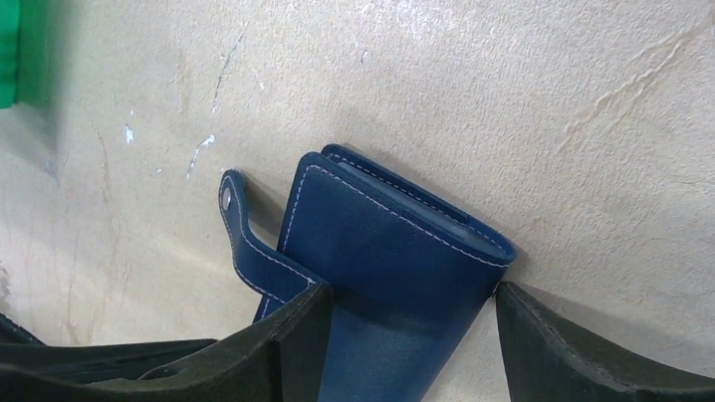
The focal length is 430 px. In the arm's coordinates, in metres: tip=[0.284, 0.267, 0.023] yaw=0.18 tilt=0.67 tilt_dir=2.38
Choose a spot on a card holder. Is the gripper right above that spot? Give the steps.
Card holder: at (411, 261)
Where the gripper would land: (413, 290)
Gap right in the image: about 0.001 m
Gap up in the image: about 0.013 m
Image right, in the arm's axes = (cos(yaw), sin(yaw)) = (cos(0.18), sin(0.18)) = (0.984, 0.179)
Image up, in the arm's axes = (-sin(yaw), cos(yaw)) = (-0.179, 0.984)
Move = gap right * image right + gap up * image up = 0.001 * (0.984, 0.179) + 0.013 * (-0.179, 0.984) = (-0.001, 0.013) m
Target = tip + move = (0.284, 0.267) + (-0.001, 0.013) = (0.283, 0.280) m
Length of the move = sqrt((-0.001)^2 + 0.013^2) = 0.013 m
Lined up (within 0.02 m)? 0.013 < 0.02, so yes
